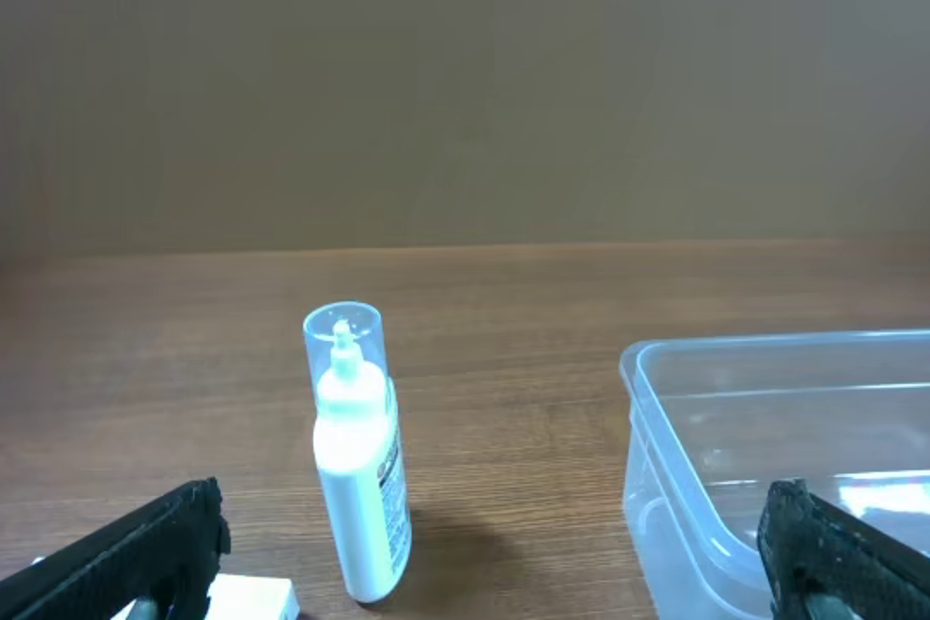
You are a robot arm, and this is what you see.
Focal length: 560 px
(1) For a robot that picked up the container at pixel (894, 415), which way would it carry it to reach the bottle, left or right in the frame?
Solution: left
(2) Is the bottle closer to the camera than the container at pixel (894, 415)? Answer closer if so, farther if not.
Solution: closer
